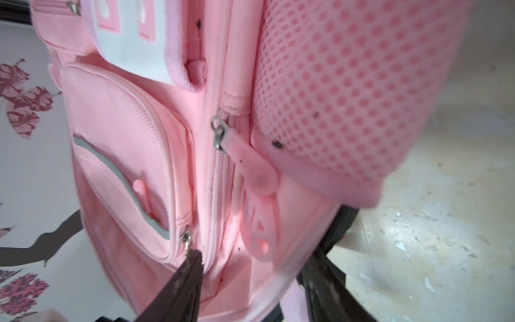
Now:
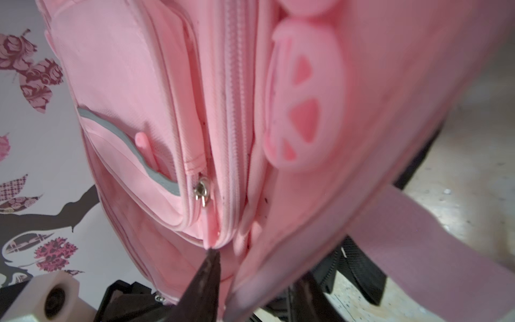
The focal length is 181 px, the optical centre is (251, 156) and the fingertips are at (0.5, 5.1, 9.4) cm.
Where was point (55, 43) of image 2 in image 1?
[61, 81]
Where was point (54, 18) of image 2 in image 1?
[65, 65]
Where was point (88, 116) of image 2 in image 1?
[84, 146]
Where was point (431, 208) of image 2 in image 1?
[389, 228]
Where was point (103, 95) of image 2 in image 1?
[102, 134]
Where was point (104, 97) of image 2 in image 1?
[103, 135]
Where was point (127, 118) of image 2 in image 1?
[125, 161]
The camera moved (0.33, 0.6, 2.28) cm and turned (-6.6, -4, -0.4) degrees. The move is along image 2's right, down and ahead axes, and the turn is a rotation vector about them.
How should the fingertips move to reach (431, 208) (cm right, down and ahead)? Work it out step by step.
Same point in image 1: (389, 228)
Lens distortion: small
Corrected for the turn = (389, 228) rotated by (6.6, 4, 0.4) degrees = (404, 209)
Parallax in x = 404 - 431 = -27 px
Pixels from centre = 404 - 251 = 153 px
Depth = (focal length * move right - pixels from centre * move ahead) / parallax = (181 * 0.33 - 153 * 2.28) / (-27) = (59.73 - 348.84) / (-27) = -289.11 / (-27) = 10.7 cm
Right of the camera: about 10.7 cm
Down from the camera: about 2.9 cm
Offset = (right, down, depth) - fingertips = (10.7, 2.9, 10.7) - (0.5, 5.1, 9.4) = (10.2, -2.2, 1.3) cm
Between the fingers? no
